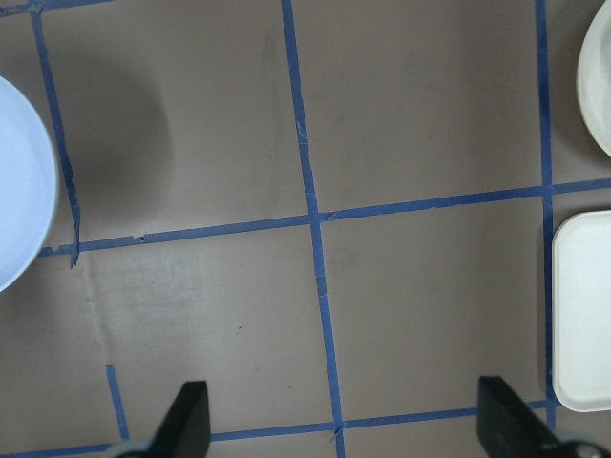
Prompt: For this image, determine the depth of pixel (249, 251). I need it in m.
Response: Somewhere near 0.467 m.

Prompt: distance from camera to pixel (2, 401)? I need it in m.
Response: 0.505 m, roughly.

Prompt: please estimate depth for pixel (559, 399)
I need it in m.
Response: 0.488 m or so.

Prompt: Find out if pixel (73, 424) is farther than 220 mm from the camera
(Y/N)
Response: Y

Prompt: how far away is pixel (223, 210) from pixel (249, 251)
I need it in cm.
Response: Close to 5.1 cm.

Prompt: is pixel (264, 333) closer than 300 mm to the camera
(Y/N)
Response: N

